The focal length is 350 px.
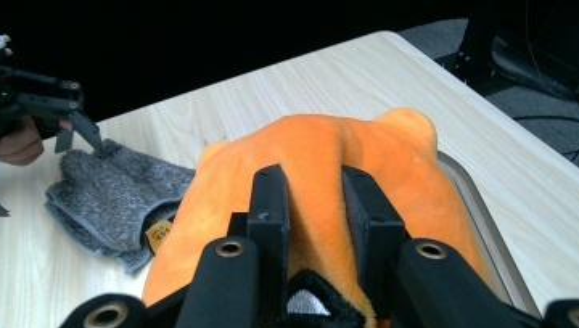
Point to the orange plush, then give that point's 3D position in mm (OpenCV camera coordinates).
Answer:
(320,159), at (8, -1, 93)

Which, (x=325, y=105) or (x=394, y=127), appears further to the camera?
(x=325, y=105)

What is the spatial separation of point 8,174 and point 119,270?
237mm

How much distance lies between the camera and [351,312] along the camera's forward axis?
0.070 metres

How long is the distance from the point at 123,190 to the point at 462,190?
11.45 inches

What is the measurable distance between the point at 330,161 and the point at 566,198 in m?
0.356

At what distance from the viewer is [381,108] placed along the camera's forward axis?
0.449 metres

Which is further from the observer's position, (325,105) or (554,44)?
(554,44)

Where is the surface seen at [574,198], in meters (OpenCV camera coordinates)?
(0.270, 0.033, 0.340)

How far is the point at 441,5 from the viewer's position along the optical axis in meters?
1.375

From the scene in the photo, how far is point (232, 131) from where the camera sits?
444mm

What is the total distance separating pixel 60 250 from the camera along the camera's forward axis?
1.141 ft

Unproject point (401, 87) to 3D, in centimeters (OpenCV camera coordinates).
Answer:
(14.9, -10.2, 47.4)

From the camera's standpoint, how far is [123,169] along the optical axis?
1.262ft

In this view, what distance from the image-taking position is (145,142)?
444mm

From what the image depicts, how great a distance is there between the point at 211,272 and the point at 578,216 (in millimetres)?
386

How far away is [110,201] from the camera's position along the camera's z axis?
1.095 ft

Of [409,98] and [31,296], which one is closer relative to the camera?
[31,296]
